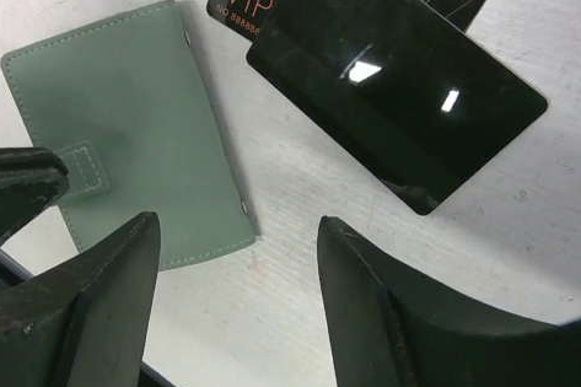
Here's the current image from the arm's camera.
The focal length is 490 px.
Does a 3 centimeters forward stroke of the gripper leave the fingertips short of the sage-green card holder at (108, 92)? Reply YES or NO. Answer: YES.
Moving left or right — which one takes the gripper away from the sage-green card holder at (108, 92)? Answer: Right.
